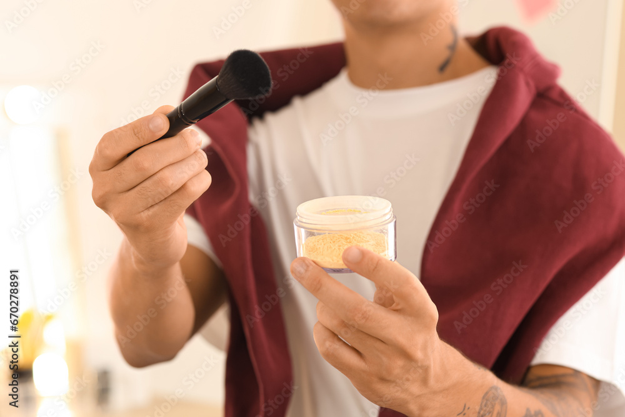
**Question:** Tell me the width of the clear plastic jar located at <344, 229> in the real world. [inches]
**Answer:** Approx. 2.6 inches.

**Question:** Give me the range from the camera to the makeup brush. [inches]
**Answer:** Approx. 16.6 inches.

